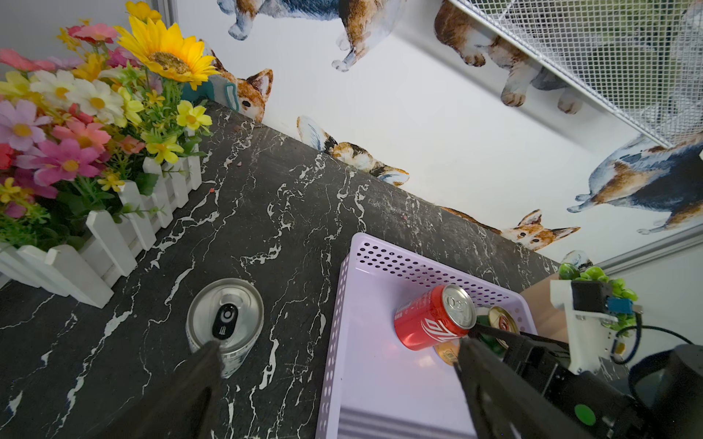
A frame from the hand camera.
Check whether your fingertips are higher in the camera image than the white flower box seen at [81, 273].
Nope

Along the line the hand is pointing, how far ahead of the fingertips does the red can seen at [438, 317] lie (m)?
0.167 m

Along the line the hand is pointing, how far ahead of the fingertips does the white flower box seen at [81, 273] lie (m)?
0.116 m

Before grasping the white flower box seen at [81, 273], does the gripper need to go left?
Yep

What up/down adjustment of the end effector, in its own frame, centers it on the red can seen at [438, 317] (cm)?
Down 17.0 cm

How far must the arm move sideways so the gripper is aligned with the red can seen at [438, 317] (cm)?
Right 12.3 cm

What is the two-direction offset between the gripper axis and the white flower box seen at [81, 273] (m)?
Left 0.241 m, down 0.059 m

